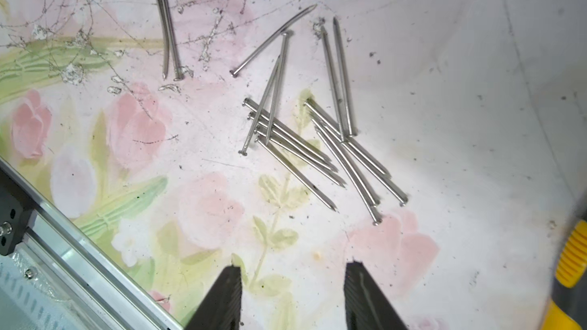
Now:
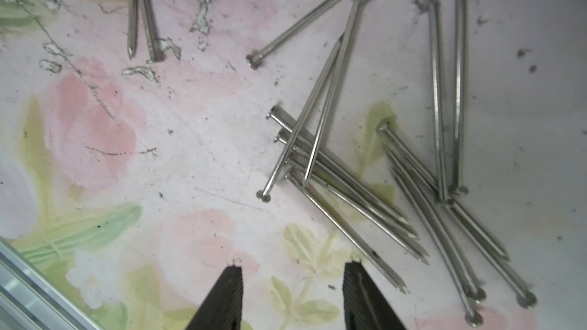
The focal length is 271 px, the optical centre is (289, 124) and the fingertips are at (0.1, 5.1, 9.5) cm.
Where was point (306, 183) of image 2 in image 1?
[269, 144]
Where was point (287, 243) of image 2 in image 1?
[261, 189]
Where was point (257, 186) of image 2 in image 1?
[239, 150]
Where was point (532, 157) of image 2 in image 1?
[389, 111]
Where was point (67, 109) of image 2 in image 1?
[122, 116]
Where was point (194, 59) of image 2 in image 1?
[201, 76]
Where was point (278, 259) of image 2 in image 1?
[256, 202]
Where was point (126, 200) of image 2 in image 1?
[157, 174]
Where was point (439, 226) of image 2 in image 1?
[347, 161]
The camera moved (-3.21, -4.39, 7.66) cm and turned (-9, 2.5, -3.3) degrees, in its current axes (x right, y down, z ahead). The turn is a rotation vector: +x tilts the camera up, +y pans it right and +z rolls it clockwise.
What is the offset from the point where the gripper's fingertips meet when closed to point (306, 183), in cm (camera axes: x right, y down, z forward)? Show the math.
In image 1: (269, 144)
Lens distortion: small
With the camera's turn undone = (269, 144) rotated by (9, -2.5, 3.3) degrees = (257, 100)
Parallax in y = 100 - 183 = -83 px
Pixels from centre = 100 - 124 = -24 px
Depth = (focal length * move down - pixels from centre * move ahead) / parallax = (271 * (-4.39) - (-24) * 7.66) / (-83) = (-1189.69 - (-183.84)) / (-83) = -1005.85 / (-83) = 12.1 cm
Right of the camera ~ 0.8 cm
Down from the camera ~ 2.5 cm
Offset = (right, down, depth) - fingertips = (0.8, 2.5, 12.1) - (0.1, 5.1, 9.5) = (0.7, -2.6, 2.6) cm
If I closed now, would that point be between the fingertips? no
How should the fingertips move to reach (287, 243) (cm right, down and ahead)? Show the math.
In image 1: (261, 189)
Lens distortion: small
With the camera's turn undone = (261, 189) rotated by (9, -2.5, 3.3) degrees = (247, 144)
Parallax in y = 144 - 243 = -99 px
Pixels from centre = 144 - 124 = 20 px
Depth = (focal length * move down - pixels from centre * move ahead) / parallax = (271 * (-4.39) - 20 * 7.66) / (-99) = (-1189.69 - 153.2) / (-99) = -1342.89 / (-99) = 13.6 cm
Right of the camera ~ -0.1 cm
Down from the camera ~ 5.5 cm
Offset = (right, down, depth) - fingertips = (-0.1, 5.5, 13.6) - (0.1, 5.1, 9.5) = (-0.2, 0.4, 4.1) cm
If I closed now, would that point be between the fingertips? no
